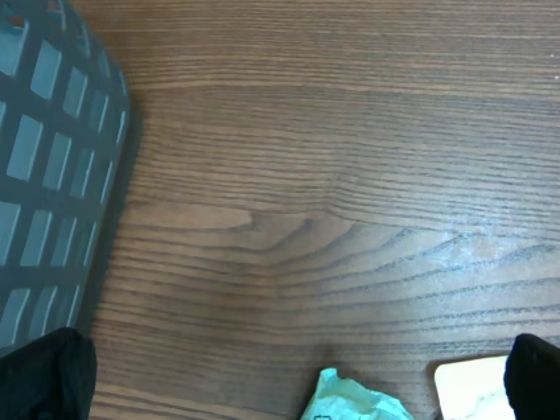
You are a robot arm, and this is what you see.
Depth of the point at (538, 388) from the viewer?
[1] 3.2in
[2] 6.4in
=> [1]
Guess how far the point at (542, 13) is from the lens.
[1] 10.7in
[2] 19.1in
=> [1]
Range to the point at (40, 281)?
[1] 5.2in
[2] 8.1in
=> [2]
